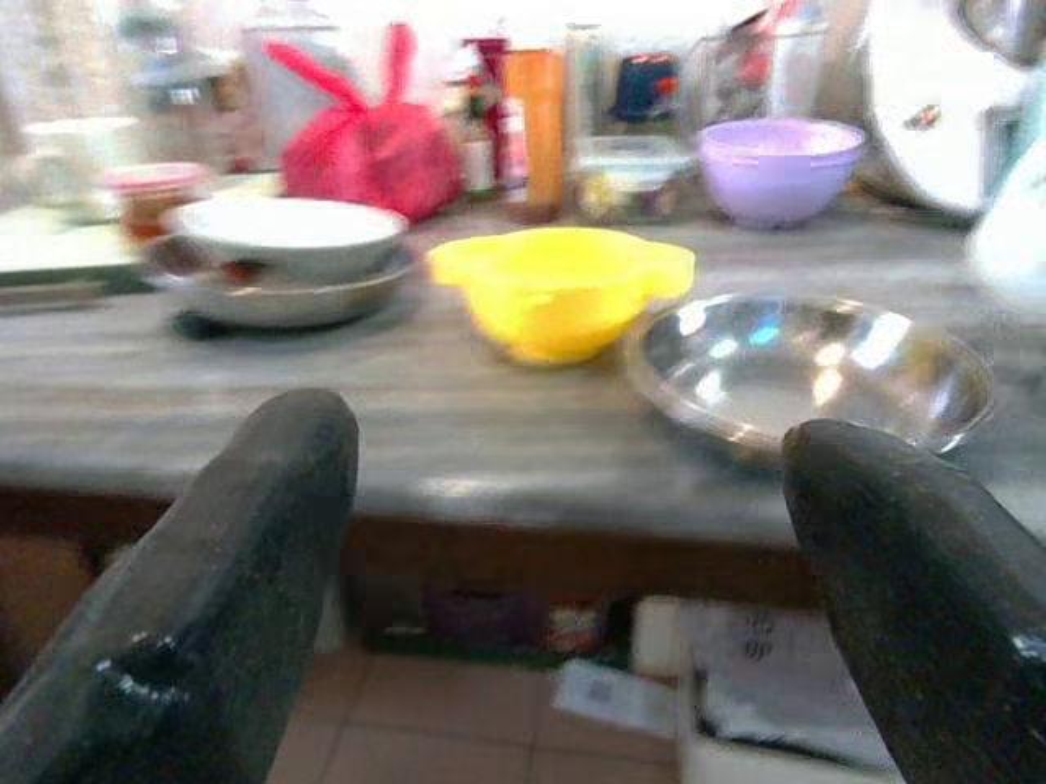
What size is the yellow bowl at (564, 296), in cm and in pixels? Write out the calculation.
Actual size ≈ 12.0 cm
Endpoints: (466, 296), (679, 296)
Apparent size = 679 - 466 = 213 px
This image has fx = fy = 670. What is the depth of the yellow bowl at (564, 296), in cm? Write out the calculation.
Distance from the camera = focal length · actual size / apparent size = 670 · 12.0 / 213 = 37.7 cm
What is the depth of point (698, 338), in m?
0.36
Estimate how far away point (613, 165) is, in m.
0.62
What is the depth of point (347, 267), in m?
0.44
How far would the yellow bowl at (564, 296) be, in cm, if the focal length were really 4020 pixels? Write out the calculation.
Distance from the camera = focal length · actual size / apparent size = 4020 · 12.0 / 213 = 226.5 cm
